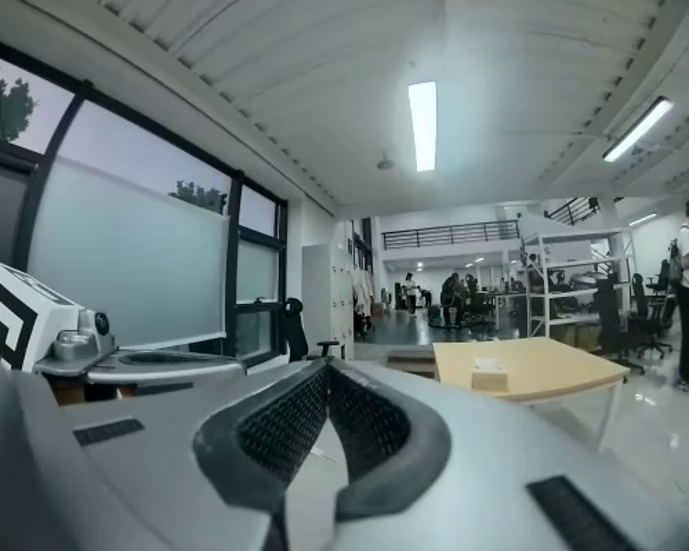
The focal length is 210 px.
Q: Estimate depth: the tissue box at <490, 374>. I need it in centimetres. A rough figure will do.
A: 81 centimetres
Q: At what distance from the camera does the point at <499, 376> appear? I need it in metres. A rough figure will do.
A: 0.78 metres
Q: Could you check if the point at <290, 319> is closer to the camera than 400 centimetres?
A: Yep
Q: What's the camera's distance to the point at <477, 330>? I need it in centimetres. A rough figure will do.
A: 384 centimetres
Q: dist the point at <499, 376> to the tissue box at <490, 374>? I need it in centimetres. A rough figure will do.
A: 4 centimetres
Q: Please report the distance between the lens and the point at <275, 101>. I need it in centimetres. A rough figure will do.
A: 141 centimetres
